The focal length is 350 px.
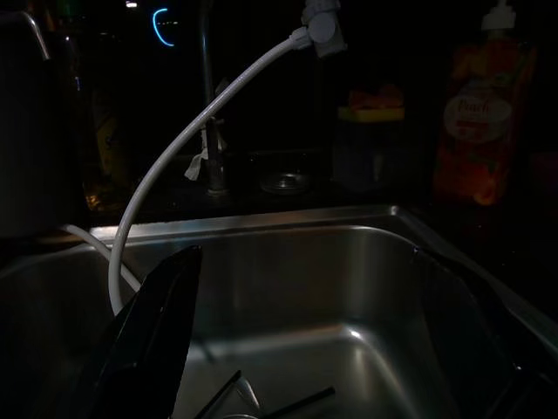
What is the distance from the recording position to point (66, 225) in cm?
44.0

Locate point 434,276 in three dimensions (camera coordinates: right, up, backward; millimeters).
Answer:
(42, -20, -96)

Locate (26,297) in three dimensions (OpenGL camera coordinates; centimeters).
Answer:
(-28.9, -10.8, -40.5)

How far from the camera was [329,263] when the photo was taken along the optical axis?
1.628 feet

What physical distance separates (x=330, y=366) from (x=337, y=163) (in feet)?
0.950

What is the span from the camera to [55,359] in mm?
437

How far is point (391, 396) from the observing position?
0.432 meters

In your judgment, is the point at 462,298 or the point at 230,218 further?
the point at 230,218

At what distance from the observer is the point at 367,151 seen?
19.58 inches

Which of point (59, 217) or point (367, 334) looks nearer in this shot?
point (59, 217)

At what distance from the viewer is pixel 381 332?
49.6 cm

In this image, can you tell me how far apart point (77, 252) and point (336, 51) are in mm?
389

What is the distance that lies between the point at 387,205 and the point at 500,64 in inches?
8.56

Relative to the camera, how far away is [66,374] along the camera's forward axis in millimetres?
447

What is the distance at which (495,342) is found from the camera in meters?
0.070

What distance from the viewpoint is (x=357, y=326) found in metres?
0.518

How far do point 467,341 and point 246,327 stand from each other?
0.468m

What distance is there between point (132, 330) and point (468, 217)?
1.470ft

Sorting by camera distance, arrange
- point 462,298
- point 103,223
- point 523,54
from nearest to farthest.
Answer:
point 462,298
point 523,54
point 103,223

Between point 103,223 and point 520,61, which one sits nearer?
point 520,61

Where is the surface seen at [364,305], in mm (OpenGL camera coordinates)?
(123, -146, -510)

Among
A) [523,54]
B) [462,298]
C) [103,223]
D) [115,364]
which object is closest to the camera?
[115,364]

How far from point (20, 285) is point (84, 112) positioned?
213 mm
